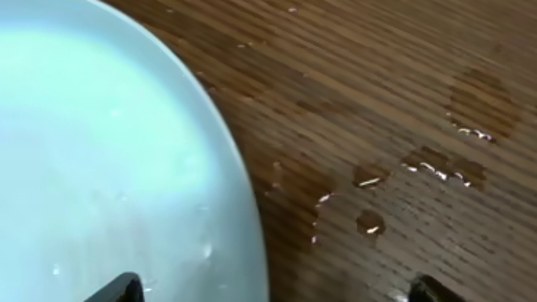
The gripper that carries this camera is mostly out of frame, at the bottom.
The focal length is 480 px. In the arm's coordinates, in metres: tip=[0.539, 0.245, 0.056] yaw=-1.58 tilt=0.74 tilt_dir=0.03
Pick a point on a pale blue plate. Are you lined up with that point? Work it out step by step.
Pale blue plate: pixel (0, 186)
Where the gripper would land if lowered straight down: (278, 293)
Offset right in the image ≈ -0.091 m
Offset up in the image ≈ 0.031 m
Image right, in the arm's axes = (cos(yaw), sin(yaw)) = (cos(-1.58), sin(-1.58)) = (-0.009, -1.000)
Image up, in the arm's axes = (-sin(yaw), cos(yaw)) = (1.000, -0.009)
Move = offset right · image right + offset up · image up = -0.091 · (-0.009, -1.000) + 0.031 · (1.000, -0.009) = (0.032, 0.091) m
Target = tip + move = (0.539, 0.245) + (0.032, 0.091) = (0.571, 0.336) m
Length of the move = √(0.032² + 0.091²) = 0.096 m
Lined up (within 0.02 m)? 0.096 ≥ 0.02, so no
